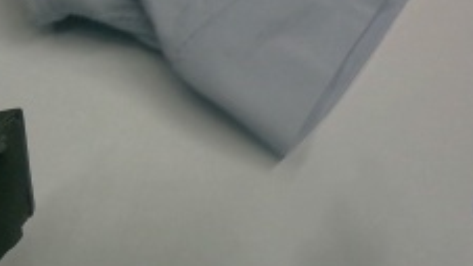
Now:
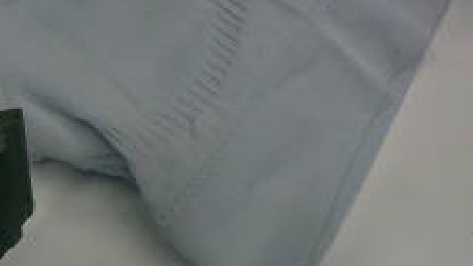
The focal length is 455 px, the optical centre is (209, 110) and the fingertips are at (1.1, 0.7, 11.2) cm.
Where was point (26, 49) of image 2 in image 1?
out of view
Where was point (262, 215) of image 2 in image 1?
[270, 62]
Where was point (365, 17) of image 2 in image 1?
out of view
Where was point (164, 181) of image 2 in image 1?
[179, 21]
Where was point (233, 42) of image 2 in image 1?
out of view
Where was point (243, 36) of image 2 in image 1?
out of view
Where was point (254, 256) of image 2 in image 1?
[261, 91]
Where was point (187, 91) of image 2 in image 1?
out of view
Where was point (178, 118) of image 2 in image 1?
out of view
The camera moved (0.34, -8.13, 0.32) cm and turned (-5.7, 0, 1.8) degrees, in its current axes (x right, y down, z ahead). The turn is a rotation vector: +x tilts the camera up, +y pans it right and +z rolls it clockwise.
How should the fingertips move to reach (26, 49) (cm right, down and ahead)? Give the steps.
Match in image 1: out of view, so can't triangulate
Estimated depth ≈ 20.4 cm
Right of the camera = (x − centre x) × depth ÷ focal length = (26 − 209) × 20.4 ÷ 455 = -8.2 cm
Down from the camera = (y − centre y) × depth ÷ focal length = (49 − 110) × 20.4 ÷ 455 = -2.7 cm
Offset = (right, down, depth) − fingertips = (-8.2, -2.7, 20.4) − (1.1, 0.7, 11.2) = (-9.3, -3.4, 9.2) cm
Is that point where the fingertips would close? no
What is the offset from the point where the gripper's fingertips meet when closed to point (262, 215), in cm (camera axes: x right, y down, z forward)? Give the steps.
Match in image 1: (270, 62)
Lens distortion: small
With the camera's turn undone = (270, 62) rotated by (5.7, 0, -1.8) degrees = (269, 14)
Disparity in y = 14 − 215 = -201 px
Pixels from centre = 14 − 110 = -96 px
Depth = (focal length × move down − pixels from centre × move ahead) ÷ disparity = (455 × (-8.13) − (-96) × 0.32) ÷ (-201) = (-3699.15 − (-30.72)) ÷ (-201) = -3668.43 ÷ (-201) = 18.3 cm
Right of the camera = (x − centre x) × depth ÷ focal length = (262 − 209) × 18.3 ÷ 455 = 2.1 cm
Down from the camera = (y − centre y) × depth ÷ focal length = (215 − 110) × 18.3 ÷ 455 = 4.2 cm
Offset = (right, down, depth) − fingertips = (2.1, 4.2, 18.3) − (1.1, 0.7, 11.2) = (1.0, 3.5, 7.1) cm
Is that point where the fingertips would close? no
